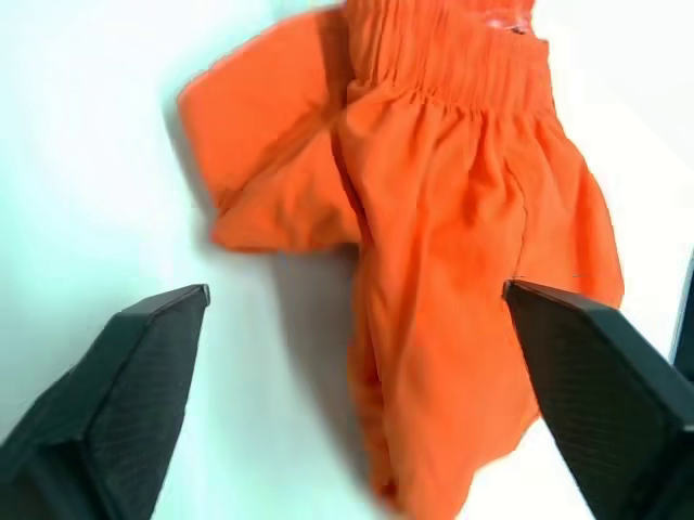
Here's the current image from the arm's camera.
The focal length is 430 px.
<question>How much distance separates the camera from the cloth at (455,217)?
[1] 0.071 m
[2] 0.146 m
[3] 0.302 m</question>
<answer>2</answer>
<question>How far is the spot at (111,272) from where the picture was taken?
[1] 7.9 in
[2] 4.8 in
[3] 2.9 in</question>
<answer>2</answer>
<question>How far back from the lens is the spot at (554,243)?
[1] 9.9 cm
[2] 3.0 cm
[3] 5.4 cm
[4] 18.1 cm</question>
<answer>4</answer>
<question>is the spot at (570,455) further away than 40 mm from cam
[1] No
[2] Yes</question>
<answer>2</answer>
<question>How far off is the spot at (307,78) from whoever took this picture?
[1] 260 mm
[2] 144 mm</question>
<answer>2</answer>
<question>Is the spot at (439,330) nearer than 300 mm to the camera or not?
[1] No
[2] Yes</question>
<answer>2</answer>
